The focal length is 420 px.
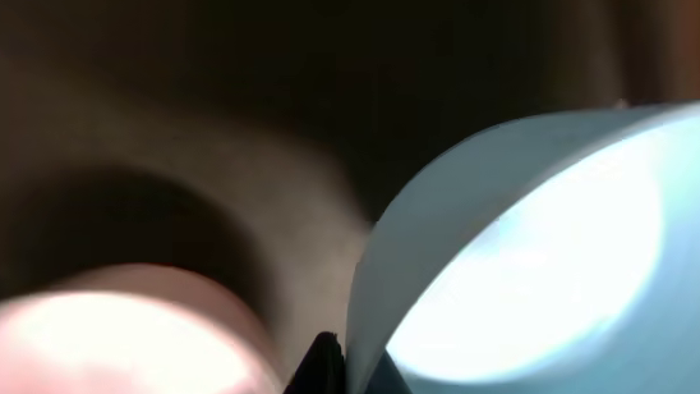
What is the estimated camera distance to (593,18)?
0.539 ft

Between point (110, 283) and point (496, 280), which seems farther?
point (110, 283)

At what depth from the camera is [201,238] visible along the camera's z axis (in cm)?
17.5

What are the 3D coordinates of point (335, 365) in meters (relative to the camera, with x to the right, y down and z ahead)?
(-0.003, 0.032, 0.078)

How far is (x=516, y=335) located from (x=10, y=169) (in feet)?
0.66

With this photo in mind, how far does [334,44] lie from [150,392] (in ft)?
0.57

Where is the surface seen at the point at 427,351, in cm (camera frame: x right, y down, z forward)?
(2.6, 5.1, 13.8)

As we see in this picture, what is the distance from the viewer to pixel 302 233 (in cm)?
17.8

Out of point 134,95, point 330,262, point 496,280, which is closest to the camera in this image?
point 496,280

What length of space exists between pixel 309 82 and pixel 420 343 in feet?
0.34

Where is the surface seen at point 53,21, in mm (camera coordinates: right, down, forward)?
(-109, -65, 149)

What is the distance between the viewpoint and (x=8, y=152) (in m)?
0.16

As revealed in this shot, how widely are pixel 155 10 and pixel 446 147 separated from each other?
123 mm

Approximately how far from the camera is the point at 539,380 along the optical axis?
140mm

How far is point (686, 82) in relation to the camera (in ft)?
0.57

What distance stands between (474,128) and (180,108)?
11.8 cm

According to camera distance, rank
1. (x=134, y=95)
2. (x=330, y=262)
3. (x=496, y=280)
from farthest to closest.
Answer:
(x=330, y=262) > (x=134, y=95) > (x=496, y=280)

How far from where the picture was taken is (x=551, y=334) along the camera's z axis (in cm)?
14.1

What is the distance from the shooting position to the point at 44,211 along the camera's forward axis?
166 mm

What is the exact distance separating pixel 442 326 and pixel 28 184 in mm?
170

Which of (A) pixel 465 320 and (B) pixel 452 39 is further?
(B) pixel 452 39

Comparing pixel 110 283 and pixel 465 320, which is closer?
pixel 465 320

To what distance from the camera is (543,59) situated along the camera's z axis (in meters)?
0.17
